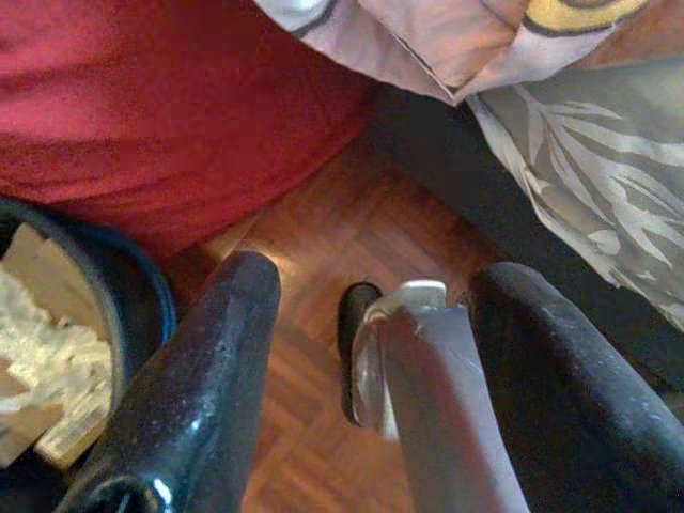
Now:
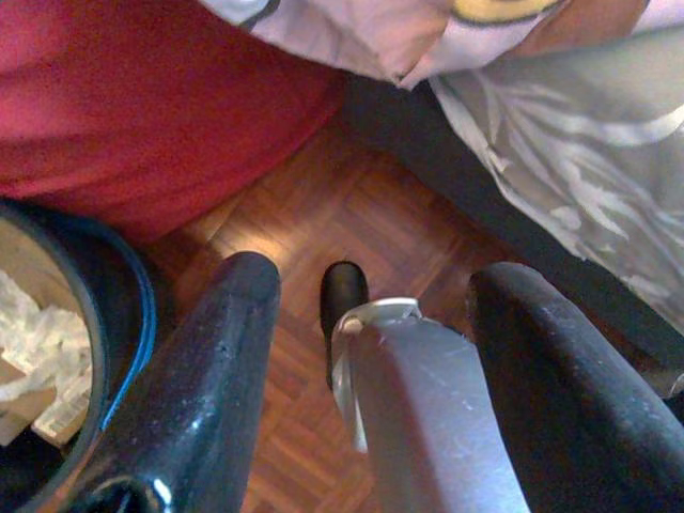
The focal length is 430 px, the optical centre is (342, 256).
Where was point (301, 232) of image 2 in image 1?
[321, 252]
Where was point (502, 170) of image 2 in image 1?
[539, 191]
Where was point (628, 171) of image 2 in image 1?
[683, 193]
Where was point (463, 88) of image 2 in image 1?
[502, 106]
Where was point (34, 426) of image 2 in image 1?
[38, 446]
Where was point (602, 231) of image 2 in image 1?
[643, 256]
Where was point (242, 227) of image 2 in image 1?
[260, 245]
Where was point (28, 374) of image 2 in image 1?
[32, 389]
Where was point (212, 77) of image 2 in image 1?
[248, 89]
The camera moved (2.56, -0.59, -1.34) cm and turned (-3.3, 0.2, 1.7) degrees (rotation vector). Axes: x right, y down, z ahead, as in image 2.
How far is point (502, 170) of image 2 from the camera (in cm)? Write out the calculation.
In image 1: (539, 191)
Lens distortion: small
With the camera's turn undone = (539, 191) rotated by (3.3, -0.2, -1.7) degrees = (537, 160)
Shift in x = 537 - 502 = 35 px
Pixels from centre = 537 - 342 = 195 px
Depth = (focal length · move right - pixels from centre · move ahead) / shift = (430 · 2.56 - 195 · (-1.34)) / 35 = (1100.8 - (-261.3)) / 35 = 1362.1 / 35 = 38.9 cm
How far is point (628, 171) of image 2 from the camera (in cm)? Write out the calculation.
In image 1: (683, 193)
Lens distortion: too large to triangulate
Estimated depth ≈ 28.2 cm
